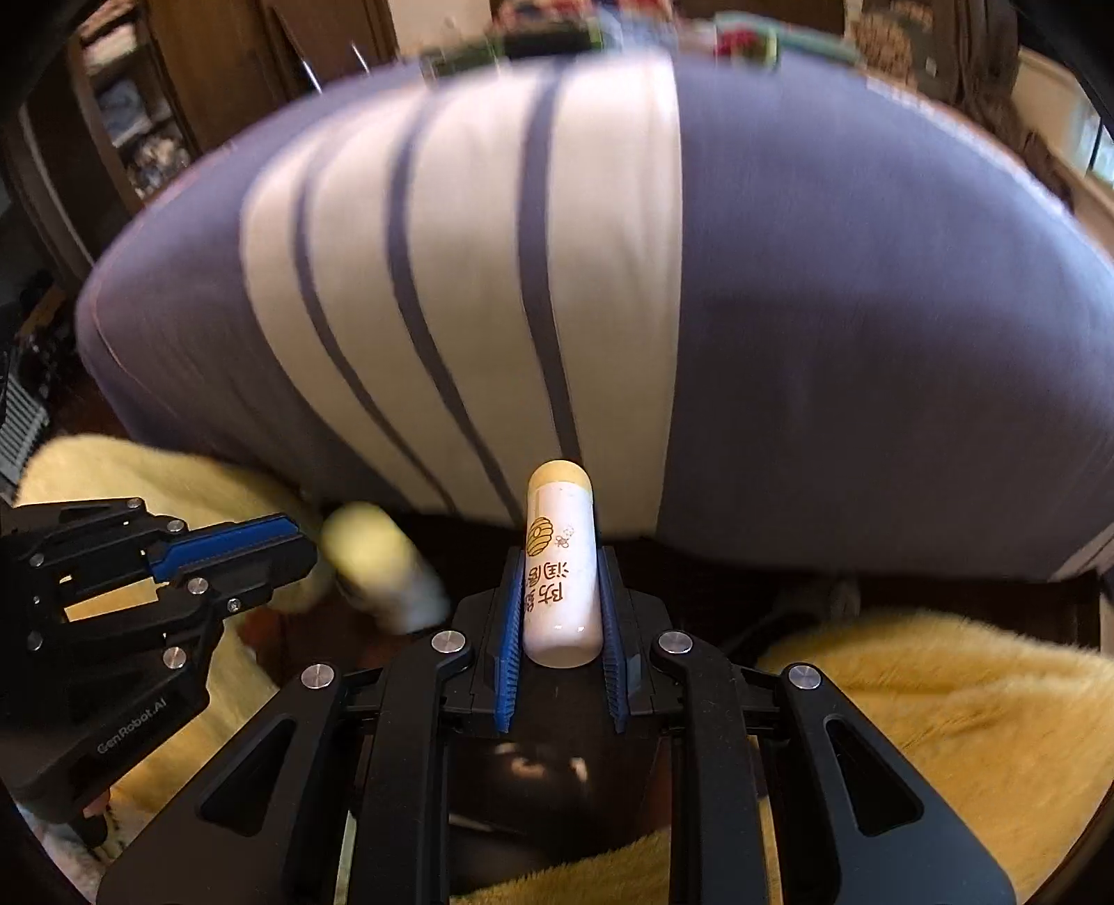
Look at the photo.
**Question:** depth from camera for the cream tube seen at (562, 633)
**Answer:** The depth is 3.6 in.

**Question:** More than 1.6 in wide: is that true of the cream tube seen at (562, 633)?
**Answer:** no

